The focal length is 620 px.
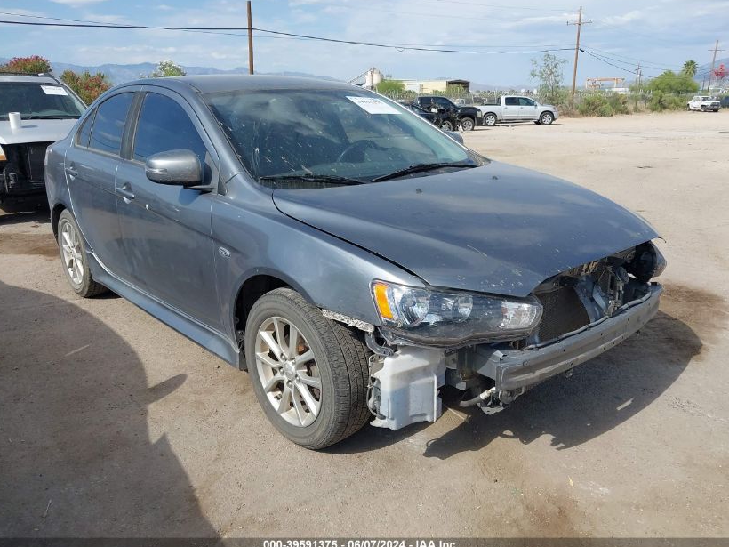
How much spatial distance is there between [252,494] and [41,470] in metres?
1.06

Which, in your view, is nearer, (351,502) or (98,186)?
(351,502)

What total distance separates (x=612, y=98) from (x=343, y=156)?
48.8m

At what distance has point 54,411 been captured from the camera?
352 centimetres

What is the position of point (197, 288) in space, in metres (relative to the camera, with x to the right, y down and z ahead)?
(-0.93, 0.08, 3.50)

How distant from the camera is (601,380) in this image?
378cm

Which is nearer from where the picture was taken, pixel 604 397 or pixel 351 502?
pixel 351 502

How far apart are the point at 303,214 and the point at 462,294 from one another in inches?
33.9

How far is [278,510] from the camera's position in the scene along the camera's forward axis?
2699 millimetres

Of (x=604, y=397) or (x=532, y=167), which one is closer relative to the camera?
(x=604, y=397)

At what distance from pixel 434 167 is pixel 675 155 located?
14259 mm

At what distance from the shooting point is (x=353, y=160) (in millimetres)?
3572

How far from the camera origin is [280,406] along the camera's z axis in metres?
3.16

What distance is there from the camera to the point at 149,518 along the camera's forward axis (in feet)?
8.68

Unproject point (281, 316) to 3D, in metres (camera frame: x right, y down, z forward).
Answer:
(-0.39, 0.20, 2.92)

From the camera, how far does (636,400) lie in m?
3.57

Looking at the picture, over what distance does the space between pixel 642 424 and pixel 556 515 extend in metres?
0.98

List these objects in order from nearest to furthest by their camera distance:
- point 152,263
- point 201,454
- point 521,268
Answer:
point 521,268, point 201,454, point 152,263

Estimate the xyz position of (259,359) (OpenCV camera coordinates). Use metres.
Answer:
(-0.54, 0.44, 3.20)

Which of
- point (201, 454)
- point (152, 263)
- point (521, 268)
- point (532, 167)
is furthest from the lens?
point (532, 167)

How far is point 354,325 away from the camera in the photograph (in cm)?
265

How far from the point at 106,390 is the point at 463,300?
7.82 feet

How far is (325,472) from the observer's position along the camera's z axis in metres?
2.94
